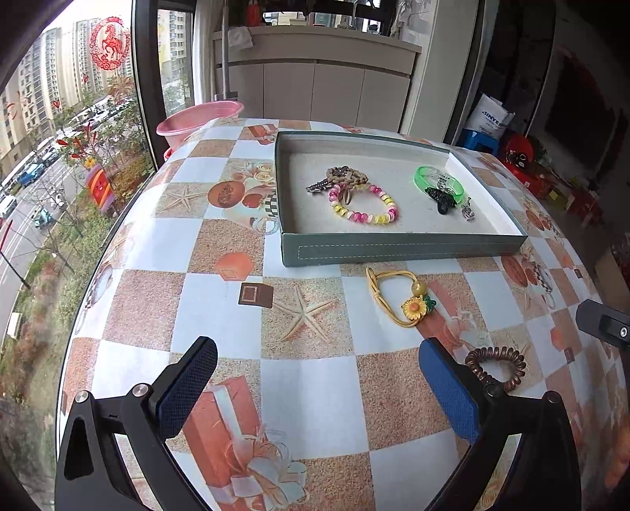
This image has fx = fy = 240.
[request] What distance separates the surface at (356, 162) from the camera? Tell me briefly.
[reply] The surface at (356, 162) is at a depth of 31 cm.
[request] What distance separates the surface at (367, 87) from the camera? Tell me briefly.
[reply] The surface at (367, 87) is at a depth of 112 cm.
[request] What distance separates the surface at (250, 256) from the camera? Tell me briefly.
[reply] The surface at (250, 256) is at a depth of 19 cm.
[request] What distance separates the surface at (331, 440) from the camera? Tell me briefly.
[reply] The surface at (331, 440) is at a depth of 12 cm.
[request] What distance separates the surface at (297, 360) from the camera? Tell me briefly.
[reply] The surface at (297, 360) is at a depth of 15 cm.
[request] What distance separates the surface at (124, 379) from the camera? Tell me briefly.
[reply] The surface at (124, 379) is at a depth of 11 cm.
